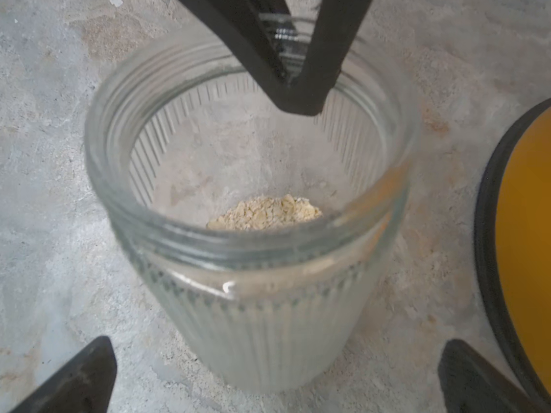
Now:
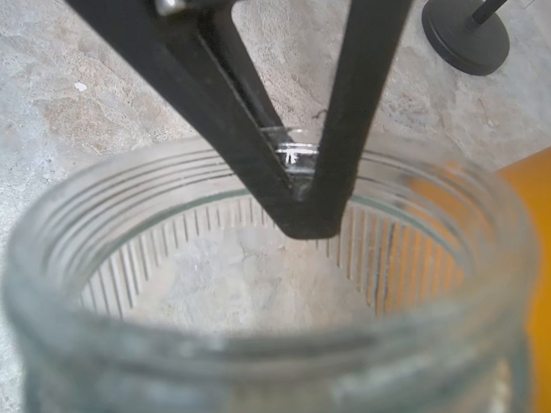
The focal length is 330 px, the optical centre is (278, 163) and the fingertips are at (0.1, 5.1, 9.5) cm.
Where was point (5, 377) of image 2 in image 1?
[75, 311]
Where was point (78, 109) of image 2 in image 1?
[116, 28]
